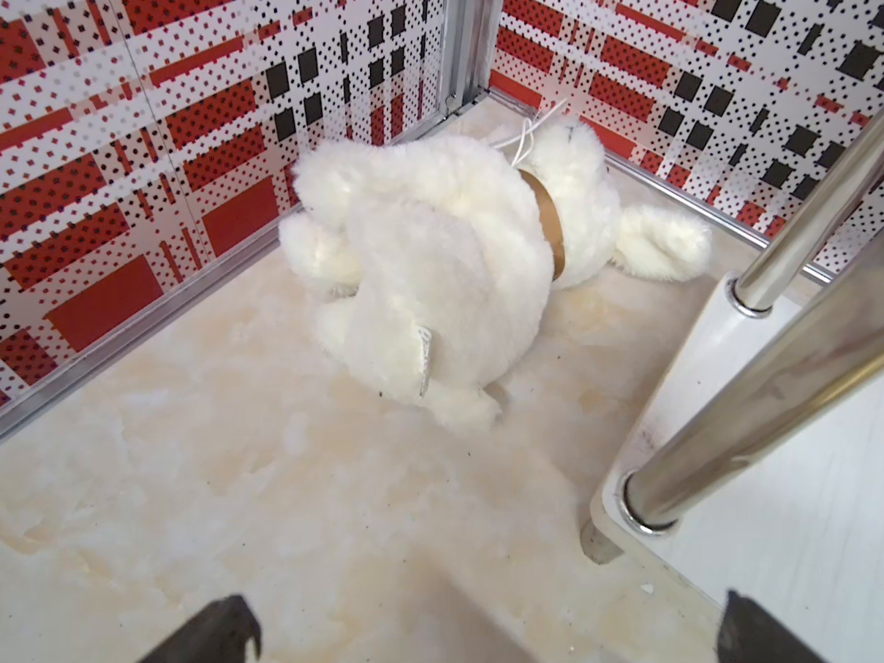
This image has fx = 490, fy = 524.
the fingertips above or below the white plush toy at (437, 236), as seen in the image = below
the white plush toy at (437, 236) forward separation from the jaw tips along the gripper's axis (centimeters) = 17.1
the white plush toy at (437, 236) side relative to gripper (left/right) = left
